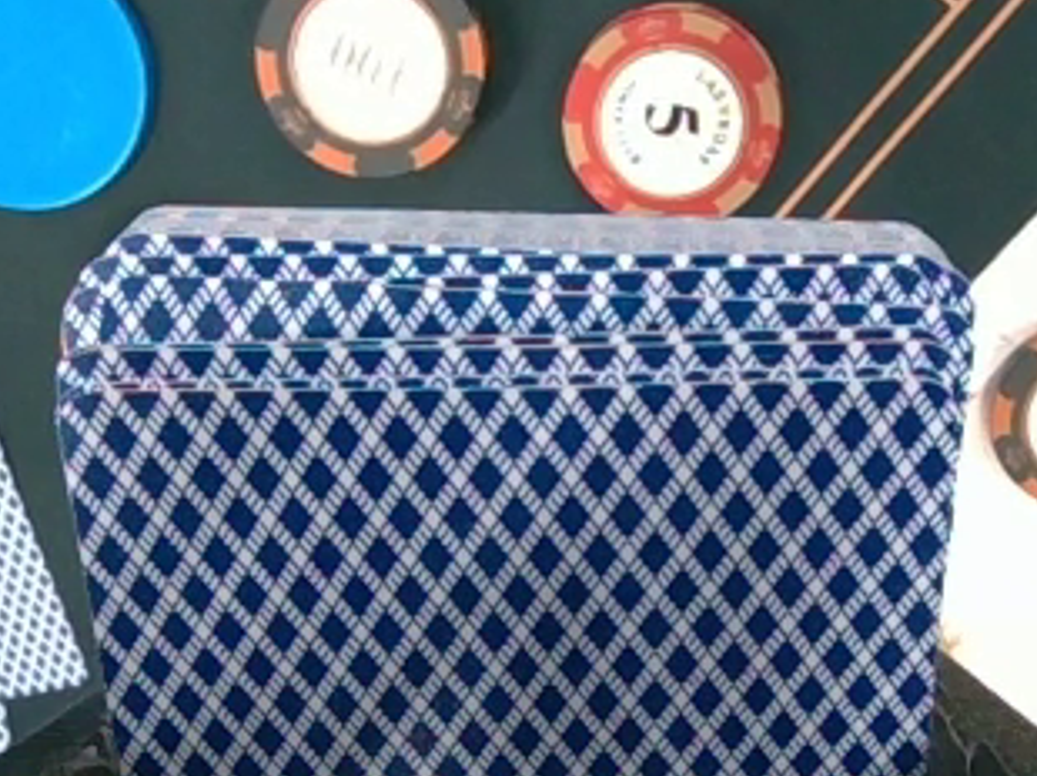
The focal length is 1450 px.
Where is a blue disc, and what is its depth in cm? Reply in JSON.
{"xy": [11, 38], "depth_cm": 26.8}
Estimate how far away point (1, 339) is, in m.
0.295
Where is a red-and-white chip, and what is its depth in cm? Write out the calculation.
Position in the image: (674, 122)
Opposite edges: (563, 110), (784, 110)
Apparent size = 784 − 563 = 221 px
Actual size ≈ 4.0 cm
Depth = focal length × actual size / apparent size = 1450 × 4.0 / 221 = 26.2 cm
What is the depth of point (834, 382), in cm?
10.0
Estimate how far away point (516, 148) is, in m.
0.278
